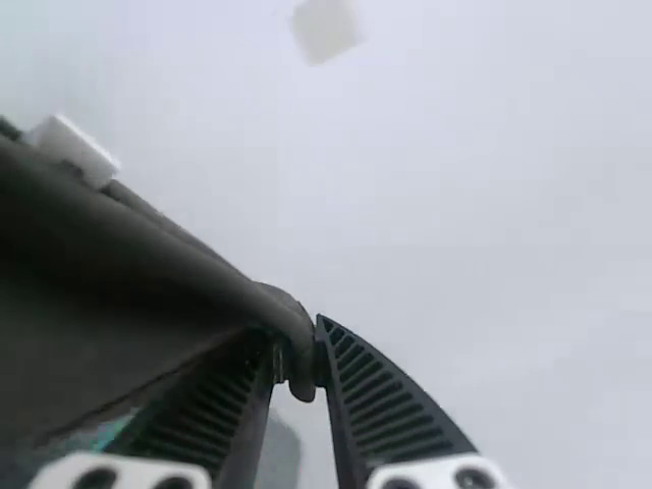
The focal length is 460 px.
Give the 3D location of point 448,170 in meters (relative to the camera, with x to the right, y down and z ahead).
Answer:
(0.129, -0.085, 0.524)

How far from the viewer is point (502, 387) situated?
564 millimetres

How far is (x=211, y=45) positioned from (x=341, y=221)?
25.8 cm

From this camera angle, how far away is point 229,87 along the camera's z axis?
1.799 ft

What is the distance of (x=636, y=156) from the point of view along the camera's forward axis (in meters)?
0.484

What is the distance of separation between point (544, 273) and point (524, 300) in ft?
0.126

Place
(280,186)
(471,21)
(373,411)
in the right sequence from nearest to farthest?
1. (373,411)
2. (471,21)
3. (280,186)

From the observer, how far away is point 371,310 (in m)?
0.575

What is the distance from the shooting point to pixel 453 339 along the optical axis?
1.846 feet

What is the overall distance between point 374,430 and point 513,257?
48.6cm

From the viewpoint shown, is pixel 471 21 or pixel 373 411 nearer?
pixel 373 411

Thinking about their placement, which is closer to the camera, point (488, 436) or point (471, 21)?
point (471, 21)

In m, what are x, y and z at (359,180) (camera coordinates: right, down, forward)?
(0.028, -0.076, 0.544)

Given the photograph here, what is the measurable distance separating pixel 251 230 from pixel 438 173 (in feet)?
0.788

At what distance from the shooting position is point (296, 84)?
0.532 metres

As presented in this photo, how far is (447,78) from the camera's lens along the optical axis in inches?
19.82

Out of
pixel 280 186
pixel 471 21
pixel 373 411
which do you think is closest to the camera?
pixel 373 411

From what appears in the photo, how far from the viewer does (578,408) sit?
1.813 feet

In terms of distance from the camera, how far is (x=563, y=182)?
19.82 inches

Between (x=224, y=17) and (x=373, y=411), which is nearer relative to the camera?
(x=373, y=411)

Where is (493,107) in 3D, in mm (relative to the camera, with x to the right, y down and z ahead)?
(171, -149, 500)

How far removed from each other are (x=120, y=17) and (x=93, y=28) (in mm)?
39

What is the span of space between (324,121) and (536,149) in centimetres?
23.7
